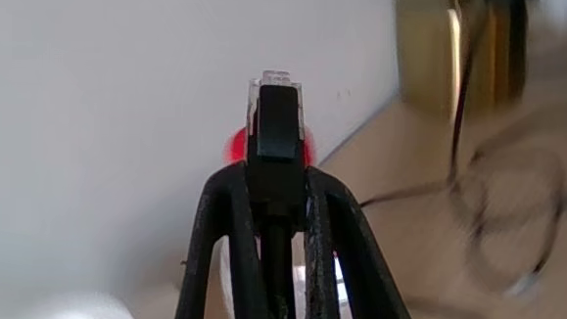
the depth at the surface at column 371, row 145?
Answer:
Approx. 24.3 in
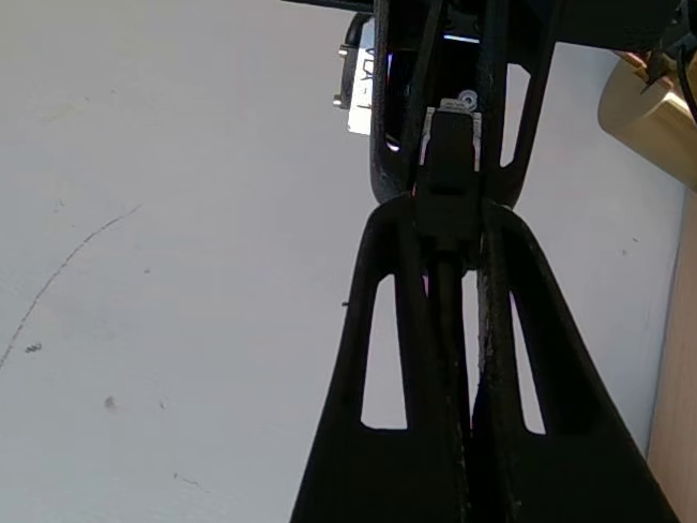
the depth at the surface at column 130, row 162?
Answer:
Approx. 17.4 in
